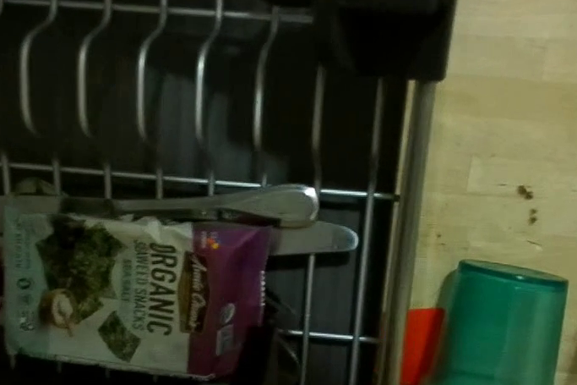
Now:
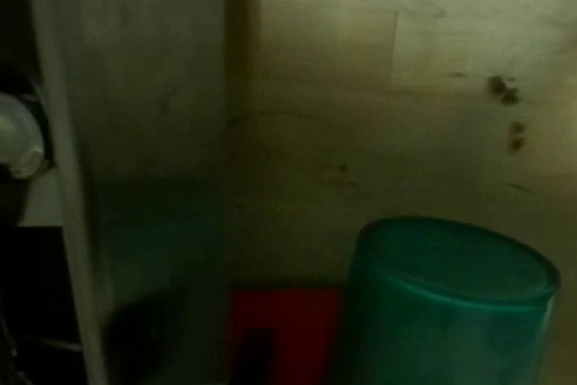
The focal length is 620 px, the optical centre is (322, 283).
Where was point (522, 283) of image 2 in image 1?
[550, 280]
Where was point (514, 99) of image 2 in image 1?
[531, 196]
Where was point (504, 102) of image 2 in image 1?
[526, 198]
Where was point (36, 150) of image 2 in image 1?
[312, 211]
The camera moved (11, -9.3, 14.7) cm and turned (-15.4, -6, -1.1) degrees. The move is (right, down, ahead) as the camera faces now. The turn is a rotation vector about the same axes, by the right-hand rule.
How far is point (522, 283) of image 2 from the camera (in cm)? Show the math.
In image 1: (550, 280)
Lens distortion: small
Without the rotation = (550, 280) rotated by (15.4, 6, 1.1) degrees = (640, 110)
Parallax in y = 110 − 283 = -173 px
Pixels from centre = 110 − 283 = -173 px
Depth = (focal length × move down − pixels from centre × move ahead) / parallax = (620 × (-9.3) − (-173) × 14.7) / (-173) = (-5766 − (-2543.1)) / (-173) = -3222.9 / (-173) = 18.6 cm
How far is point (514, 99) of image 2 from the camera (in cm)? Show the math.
In image 1: (531, 196)
Lens distortion: small
Without the rotation = (531, 196) rotated by (15.4, 6, 1.1) degrees = (631, 12)
Parallax in x = 631 − 514 = 117 px
Pixels from centre = 631 − 322 = 309 px
Depth = (focal length × move right − pixels from centre × move ahead) / parallax = (620 × 11 − 309 × 14.7) / 117 = (6820 − 4542.3) / 117 = 2277.7 / 117 = 19.5 cm
